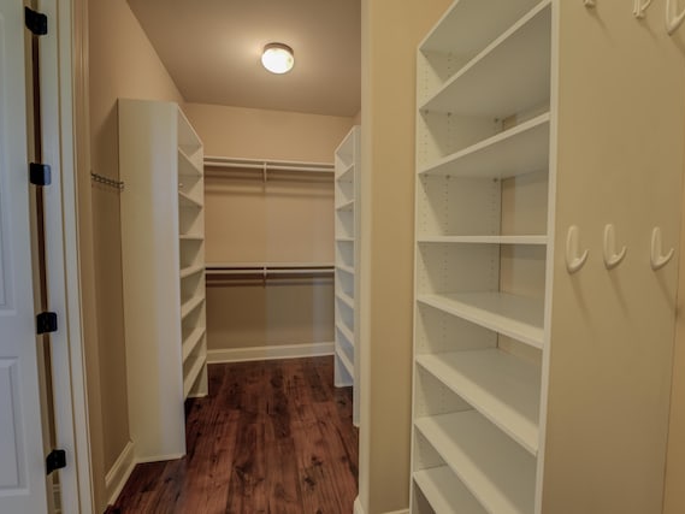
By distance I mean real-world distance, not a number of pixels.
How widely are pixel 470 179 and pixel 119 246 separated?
6.07 ft

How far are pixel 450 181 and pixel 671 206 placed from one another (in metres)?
0.68

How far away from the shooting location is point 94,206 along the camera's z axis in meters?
1.57

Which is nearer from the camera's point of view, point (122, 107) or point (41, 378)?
point (41, 378)

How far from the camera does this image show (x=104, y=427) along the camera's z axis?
162 centimetres

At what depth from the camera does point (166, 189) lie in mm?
1849

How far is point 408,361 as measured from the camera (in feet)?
4.59

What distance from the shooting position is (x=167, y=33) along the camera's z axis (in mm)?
2143

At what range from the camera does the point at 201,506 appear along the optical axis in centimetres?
158

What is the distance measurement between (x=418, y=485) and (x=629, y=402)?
88 cm

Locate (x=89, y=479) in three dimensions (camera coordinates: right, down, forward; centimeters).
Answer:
(-112, 98, 142)

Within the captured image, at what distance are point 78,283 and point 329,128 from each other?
2.77m

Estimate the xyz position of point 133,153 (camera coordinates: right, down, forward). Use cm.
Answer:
(-117, -58, 180)

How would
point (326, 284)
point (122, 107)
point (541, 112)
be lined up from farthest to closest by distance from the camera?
point (326, 284) → point (122, 107) → point (541, 112)

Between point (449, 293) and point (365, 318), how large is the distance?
1.22ft

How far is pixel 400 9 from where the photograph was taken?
1.30 metres

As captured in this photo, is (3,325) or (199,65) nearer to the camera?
(3,325)

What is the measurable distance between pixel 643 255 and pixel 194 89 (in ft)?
10.9

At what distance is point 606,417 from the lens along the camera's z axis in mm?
797

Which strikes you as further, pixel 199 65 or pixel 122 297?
pixel 199 65

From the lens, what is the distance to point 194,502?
5.24 feet

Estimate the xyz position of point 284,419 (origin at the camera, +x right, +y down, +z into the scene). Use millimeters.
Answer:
(-419, 1177, 2335)

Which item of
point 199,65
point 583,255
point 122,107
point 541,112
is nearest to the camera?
point 583,255
